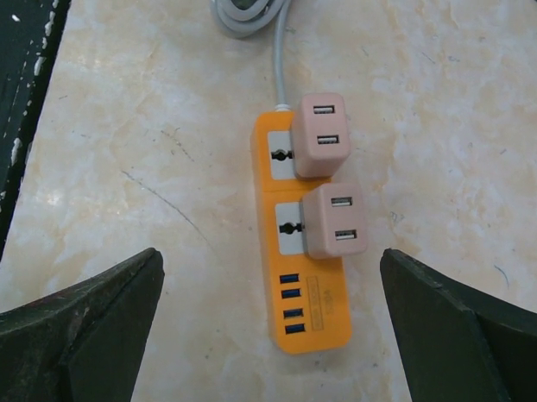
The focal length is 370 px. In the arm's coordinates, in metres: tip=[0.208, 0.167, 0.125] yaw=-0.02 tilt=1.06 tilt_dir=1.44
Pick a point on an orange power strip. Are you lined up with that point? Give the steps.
Orange power strip: pixel (309, 323)
Spot straight below the gripper: (243, 268)
Offset right in the image ≈ 0.039 m
Offset up in the image ≈ -0.034 m
Image right, in the arm's axes = (cos(yaw), sin(yaw)) = (cos(-0.02), sin(-0.02)) = (1.000, -0.020)
Image up, in the arm's axes = (-sin(yaw), cos(yaw)) = (0.020, 1.000)
Move = offset right × image right + offset up × image up = 0.039 × (1.000, -0.020) + (-0.034) × (0.020, 1.000) = (0.038, -0.035) m
Target = tip + move = (0.208, 0.167) + (0.038, -0.035) = (0.246, 0.132) m
Length of the move = √(0.038² + (-0.035)²) = 0.052 m
Lined up (within 0.02 m)? 0.052 ≥ 0.02, so no
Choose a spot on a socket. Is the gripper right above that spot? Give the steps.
Socket: pixel (319, 131)
Spot straight below the gripper: (243, 268)
Offset right in the image ≈ 0.033 m
Offset up in the image ≈ 0.073 m
Image right, in the arm's axes = (cos(yaw), sin(yaw)) = (cos(-0.02), sin(-0.02)) = (1.000, -0.020)
Image up, in the arm's axes = (-sin(yaw), cos(yaw)) = (0.020, 1.000)
Move = offset right × image right + offset up × image up = 0.033 × (1.000, -0.020) + 0.073 × (0.020, 1.000) = (0.034, 0.072) m
Target = tip + move = (0.208, 0.167) + (0.034, 0.072) = (0.242, 0.239) m
Length of the move = √(0.034² + 0.072²) = 0.080 m
Lined up (within 0.02 m)? 0.080 ≥ 0.02, so no
